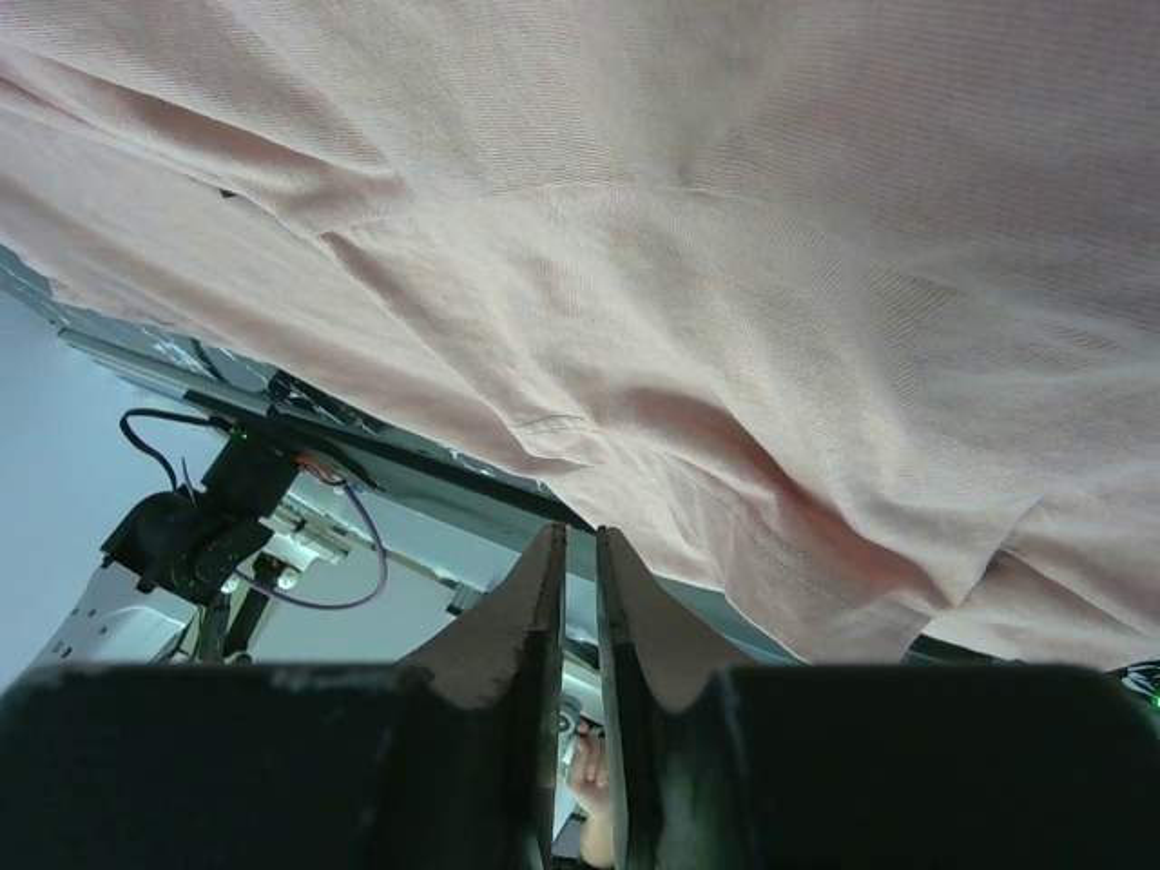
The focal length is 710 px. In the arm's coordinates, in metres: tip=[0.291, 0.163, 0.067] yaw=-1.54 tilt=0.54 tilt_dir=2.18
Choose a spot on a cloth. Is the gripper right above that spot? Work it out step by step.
Cloth: pixel (783, 280)
Where the gripper would land: (677, 346)
Error right in the image ~ 0.018 m
Error up in the image ~ 0.042 m
Image right, in the arm's axes = (cos(yaw), sin(yaw)) = (cos(-1.54), sin(-1.54)) = (0.031, -1.000)
Image up, in the arm's axes = (-sin(yaw), cos(yaw)) = (1.000, 0.031)
Move = error right * image right + error up * image up = 0.018 * (0.031, -1.000) + 0.042 * (1.000, 0.031) = (0.043, -0.017) m
Target = tip + move = (0.291, 0.163) + (0.043, -0.017) = (0.334, 0.146) m
Distance to move = sqrt(0.043**2 + (-0.017)**2) = 0.046 m
Lined up (within 0.02 m)? 0.046 >= 0.02, so no
